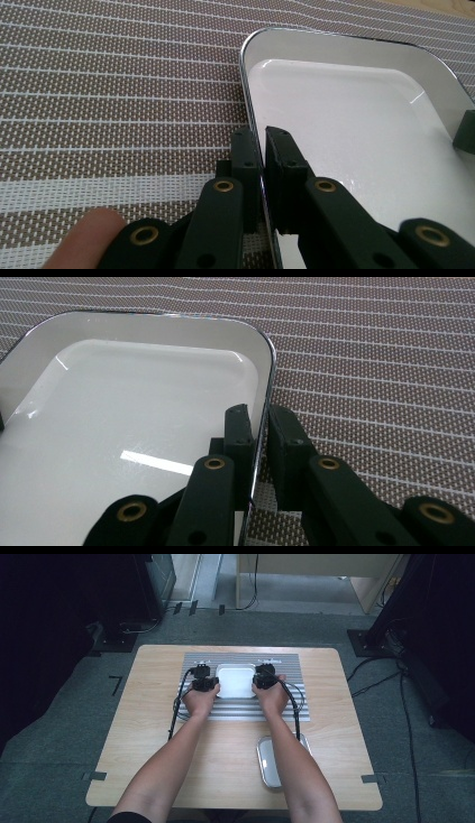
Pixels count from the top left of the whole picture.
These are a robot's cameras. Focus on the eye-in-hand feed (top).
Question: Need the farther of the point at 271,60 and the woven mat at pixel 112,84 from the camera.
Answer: the point at 271,60

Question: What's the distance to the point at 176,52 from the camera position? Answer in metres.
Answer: Around 0.134 metres.

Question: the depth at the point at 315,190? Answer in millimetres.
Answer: Roughly 67 millimetres.

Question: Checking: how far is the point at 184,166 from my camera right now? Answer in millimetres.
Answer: Roughly 108 millimetres.

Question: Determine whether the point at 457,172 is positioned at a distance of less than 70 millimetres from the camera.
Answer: no

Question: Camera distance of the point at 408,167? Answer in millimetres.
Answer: The point at 408,167 sits about 136 millimetres away.

